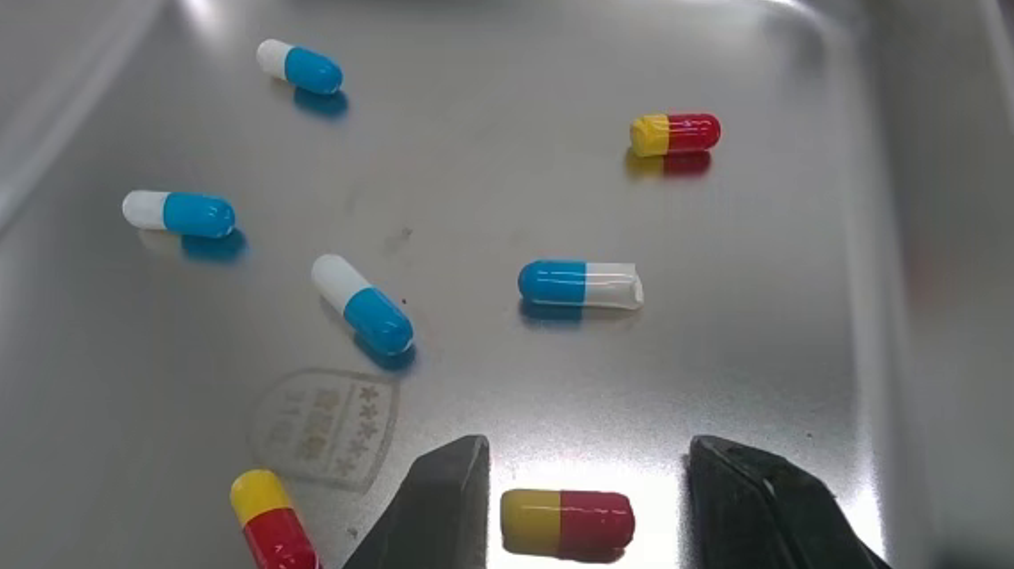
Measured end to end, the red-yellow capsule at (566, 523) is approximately 0.7 inches.
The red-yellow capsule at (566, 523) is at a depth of 3.8 inches.
